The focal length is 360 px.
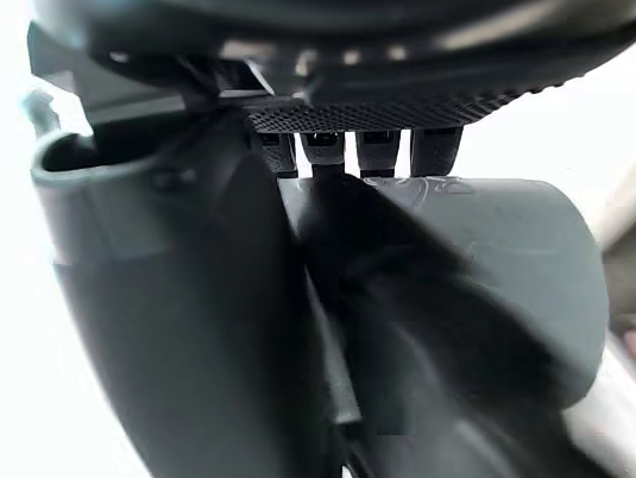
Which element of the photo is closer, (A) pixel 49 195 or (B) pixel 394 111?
(A) pixel 49 195

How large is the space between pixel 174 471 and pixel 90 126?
0.056 m

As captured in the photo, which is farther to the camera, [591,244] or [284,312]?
[591,244]

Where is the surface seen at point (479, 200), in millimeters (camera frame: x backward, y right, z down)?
(-89, 41, -10)

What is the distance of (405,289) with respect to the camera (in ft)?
0.214

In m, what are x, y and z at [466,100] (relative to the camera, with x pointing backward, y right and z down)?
(-0.071, 0.031, -0.029)

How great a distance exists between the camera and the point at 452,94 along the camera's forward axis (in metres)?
0.062

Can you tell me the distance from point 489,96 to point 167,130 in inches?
2.19

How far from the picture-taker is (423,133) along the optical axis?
4.13 inches

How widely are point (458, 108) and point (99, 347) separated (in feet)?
0.261

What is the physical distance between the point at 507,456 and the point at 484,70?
5.6 centimetres

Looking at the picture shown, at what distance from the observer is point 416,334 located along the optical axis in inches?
2.29

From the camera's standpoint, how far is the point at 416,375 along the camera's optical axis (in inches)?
2.22

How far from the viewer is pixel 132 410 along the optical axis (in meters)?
0.057

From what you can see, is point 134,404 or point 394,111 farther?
point 394,111

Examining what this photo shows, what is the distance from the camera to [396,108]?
0.076 meters

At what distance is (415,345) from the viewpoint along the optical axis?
57 millimetres

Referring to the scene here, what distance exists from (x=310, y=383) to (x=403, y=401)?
0.061ft

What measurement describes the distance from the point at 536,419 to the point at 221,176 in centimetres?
5.7

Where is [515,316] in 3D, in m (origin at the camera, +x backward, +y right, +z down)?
(-0.065, 0.037, 0.015)

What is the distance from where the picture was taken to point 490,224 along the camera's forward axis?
3.43 inches
